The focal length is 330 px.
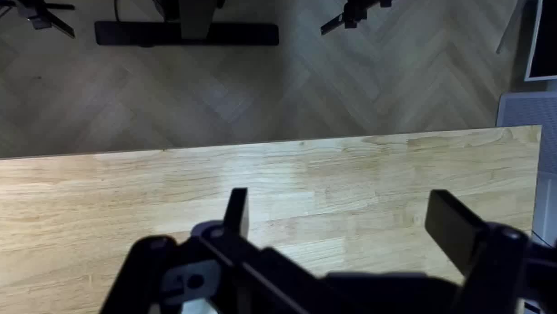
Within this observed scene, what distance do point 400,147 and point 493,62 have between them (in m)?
1.274

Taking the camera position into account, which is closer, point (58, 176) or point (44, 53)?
point (58, 176)

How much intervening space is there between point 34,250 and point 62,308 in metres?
0.102

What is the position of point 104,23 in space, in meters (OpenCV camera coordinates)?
(-0.562, -0.430, 1.081)

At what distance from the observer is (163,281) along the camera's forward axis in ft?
0.304

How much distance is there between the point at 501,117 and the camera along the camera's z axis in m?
1.648

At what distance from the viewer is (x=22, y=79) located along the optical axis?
3.471ft

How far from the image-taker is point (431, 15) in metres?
1.445

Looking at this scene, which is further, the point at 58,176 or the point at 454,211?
the point at 58,176

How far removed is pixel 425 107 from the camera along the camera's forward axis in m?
1.494

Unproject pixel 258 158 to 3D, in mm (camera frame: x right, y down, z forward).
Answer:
(-35, 3, 574)

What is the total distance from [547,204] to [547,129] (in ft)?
1.157

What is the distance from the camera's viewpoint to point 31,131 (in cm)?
108.0

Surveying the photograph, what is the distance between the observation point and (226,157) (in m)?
0.559

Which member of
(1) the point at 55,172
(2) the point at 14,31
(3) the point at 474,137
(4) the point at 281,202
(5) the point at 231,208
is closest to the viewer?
(5) the point at 231,208

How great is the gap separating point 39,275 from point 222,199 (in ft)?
0.967

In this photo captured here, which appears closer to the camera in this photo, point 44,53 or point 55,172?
point 55,172

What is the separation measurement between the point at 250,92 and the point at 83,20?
0.586 m

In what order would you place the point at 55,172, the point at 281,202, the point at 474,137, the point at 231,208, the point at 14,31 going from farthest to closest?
the point at 14,31 → the point at 474,137 → the point at 281,202 → the point at 55,172 → the point at 231,208

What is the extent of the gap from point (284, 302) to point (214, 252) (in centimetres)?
3.4

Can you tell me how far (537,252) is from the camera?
0.113 m

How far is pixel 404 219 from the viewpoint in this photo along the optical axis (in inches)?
26.57

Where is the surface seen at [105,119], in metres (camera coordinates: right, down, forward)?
(-0.587, -0.128, 1.134)
